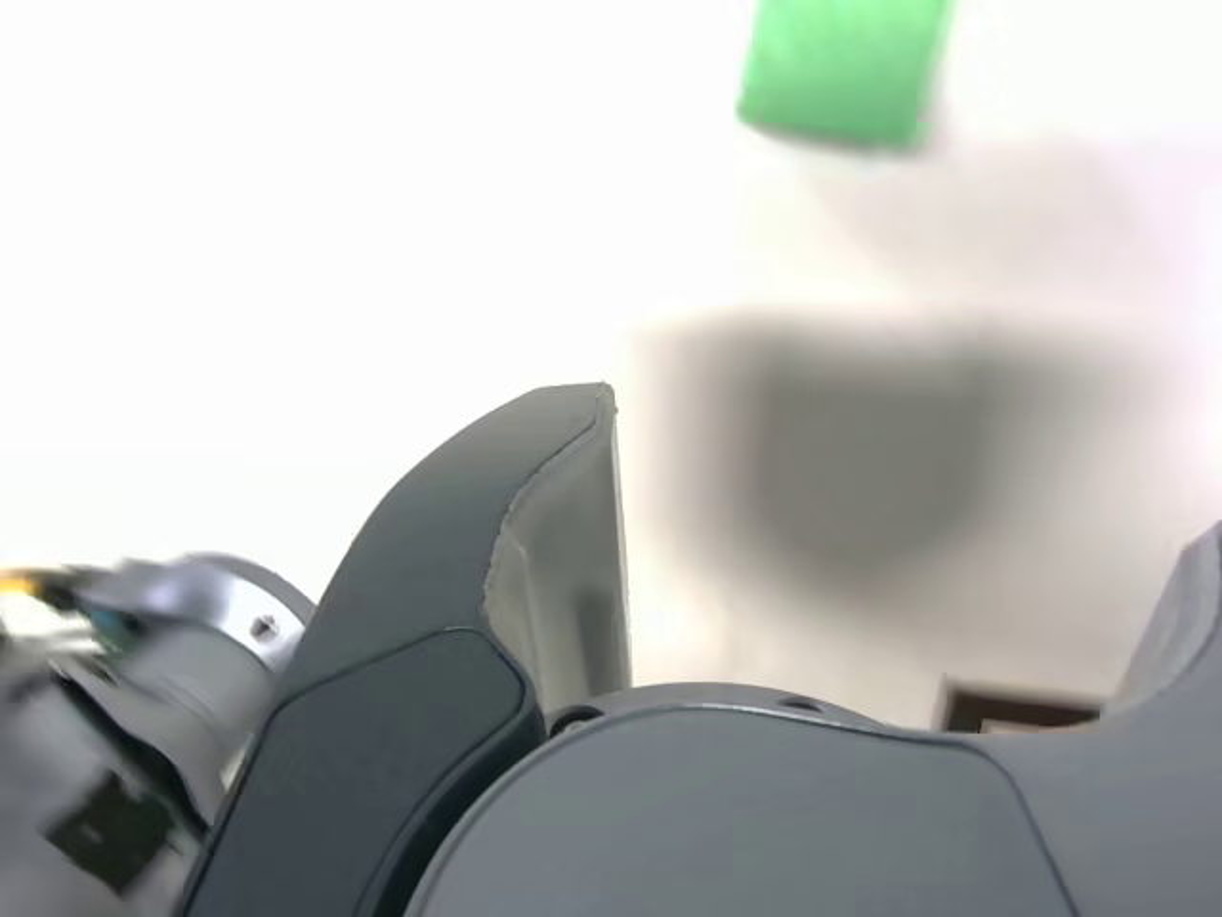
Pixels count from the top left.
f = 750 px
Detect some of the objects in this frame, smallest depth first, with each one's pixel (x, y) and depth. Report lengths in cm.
green block: [844, 71], 19.2 cm
dark brown frame: [967, 709], 27.7 cm

